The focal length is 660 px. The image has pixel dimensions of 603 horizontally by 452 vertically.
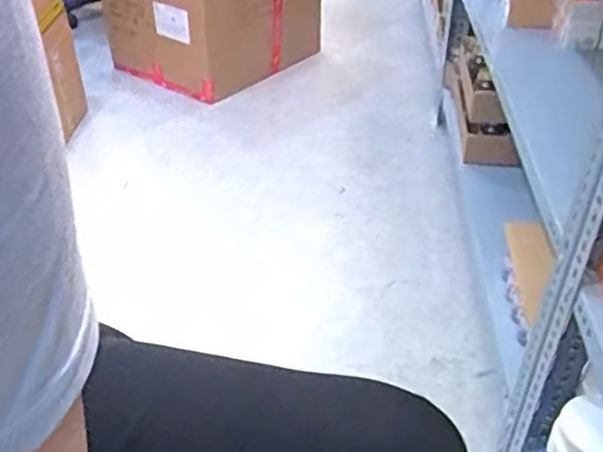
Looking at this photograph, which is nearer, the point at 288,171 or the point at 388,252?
the point at 388,252

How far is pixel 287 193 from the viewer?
5.689 ft

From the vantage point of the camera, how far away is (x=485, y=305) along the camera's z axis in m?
1.24

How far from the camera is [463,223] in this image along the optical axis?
4.952 feet

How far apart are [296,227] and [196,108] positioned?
64.5cm

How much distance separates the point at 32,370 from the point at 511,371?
998 mm

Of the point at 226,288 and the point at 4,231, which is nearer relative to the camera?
the point at 4,231

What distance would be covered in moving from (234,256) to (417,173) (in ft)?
1.73

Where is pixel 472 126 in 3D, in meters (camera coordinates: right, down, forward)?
(0.385, -0.223, 1.535)

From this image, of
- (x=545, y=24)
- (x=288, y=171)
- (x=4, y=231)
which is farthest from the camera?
(x=288, y=171)

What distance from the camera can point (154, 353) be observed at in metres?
0.48

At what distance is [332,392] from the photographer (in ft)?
1.60

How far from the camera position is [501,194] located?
1462mm

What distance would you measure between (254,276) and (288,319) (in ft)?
0.51

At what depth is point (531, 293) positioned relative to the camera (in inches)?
45.93

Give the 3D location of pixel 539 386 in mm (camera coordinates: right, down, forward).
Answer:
(314, 214, 880)

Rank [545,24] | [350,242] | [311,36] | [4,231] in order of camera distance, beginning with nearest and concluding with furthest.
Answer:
[4,231] < [545,24] < [350,242] < [311,36]

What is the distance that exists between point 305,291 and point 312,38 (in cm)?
114.8

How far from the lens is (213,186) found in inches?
67.36

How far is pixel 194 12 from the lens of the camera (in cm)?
208.1

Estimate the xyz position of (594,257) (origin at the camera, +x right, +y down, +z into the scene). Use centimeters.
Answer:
(32.9, 3.6, 76.3)

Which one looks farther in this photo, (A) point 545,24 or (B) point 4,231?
(A) point 545,24

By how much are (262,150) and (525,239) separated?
0.98 meters
